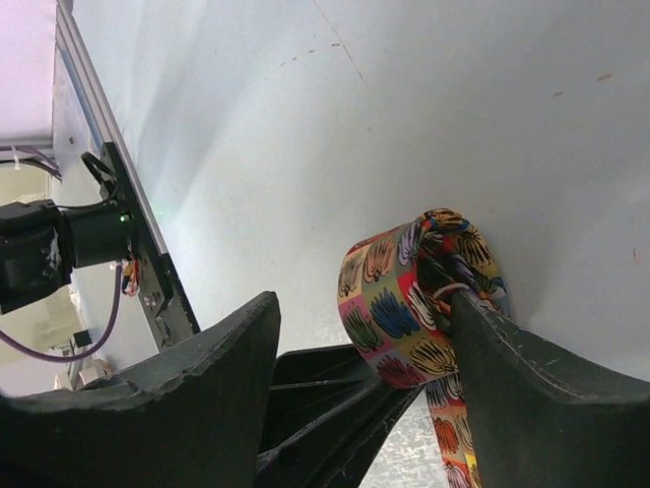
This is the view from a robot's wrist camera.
(1) Please report the distance between the lens and the spot at pixel column 437, row 121. (in cm) No need to be exact.
Solution: 18
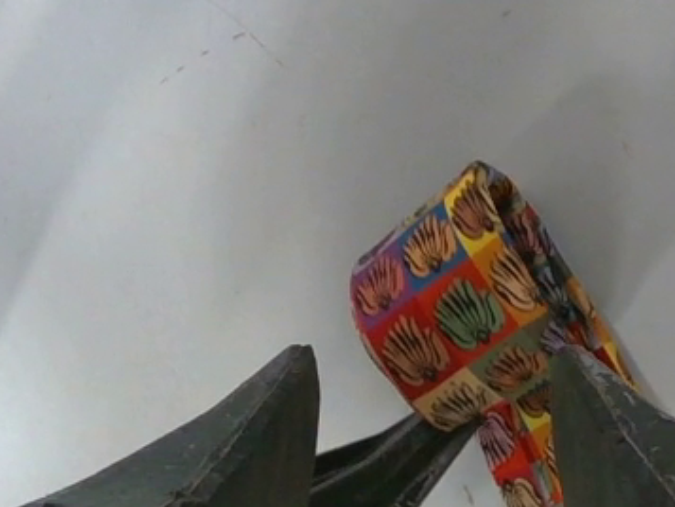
(2) Please report the distance between the lens and the spot at pixel column 40, row 123. (in cm) No need to be exact.
Solution: 41
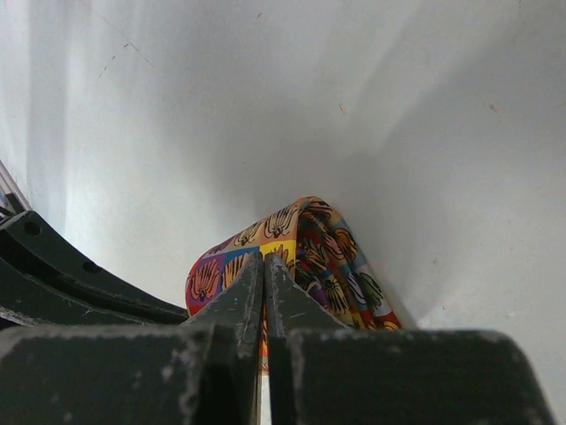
(3) Please report the distance between the lens and the spot at pixel column 304, row 264. (in cm) No need to be exact.
Solution: 17
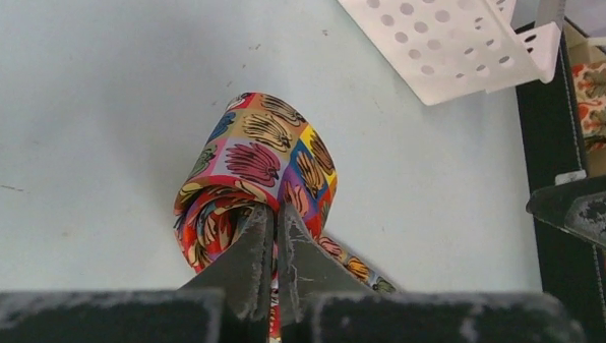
(4) Please report the distance between the lens and the spot at pixel column 299, row 283. (in cm) No need to be exact.
Solution: 8
